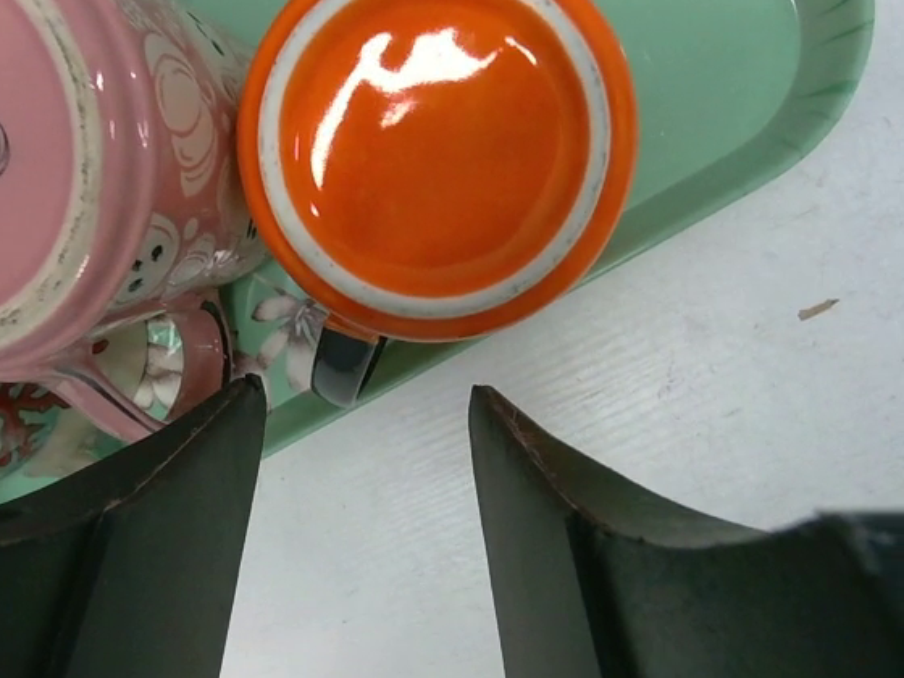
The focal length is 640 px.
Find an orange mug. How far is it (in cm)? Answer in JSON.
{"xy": [439, 126], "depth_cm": 12.5}
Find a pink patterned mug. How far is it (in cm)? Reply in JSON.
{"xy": [58, 199], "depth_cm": 10.7}
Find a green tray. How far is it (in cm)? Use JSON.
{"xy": [744, 25], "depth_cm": 18.8}
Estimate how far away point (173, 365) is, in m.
0.237
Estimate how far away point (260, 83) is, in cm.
12.9
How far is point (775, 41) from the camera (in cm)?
18.7
